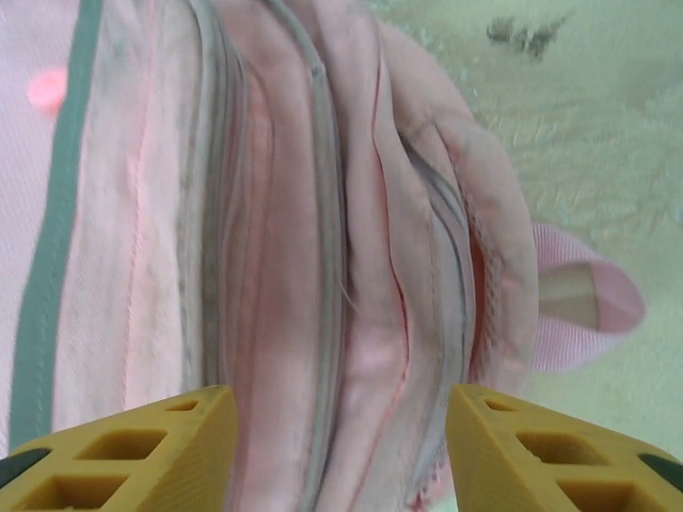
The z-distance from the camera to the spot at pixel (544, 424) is 0.07 metres.
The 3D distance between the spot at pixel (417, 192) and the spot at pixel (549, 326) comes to 0.09 metres.
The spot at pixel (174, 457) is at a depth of 0.06 metres.
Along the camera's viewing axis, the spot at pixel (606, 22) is 0.18 metres out.
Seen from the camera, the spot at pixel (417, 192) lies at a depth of 0.13 metres.
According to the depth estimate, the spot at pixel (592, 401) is 0.17 metres from the camera.
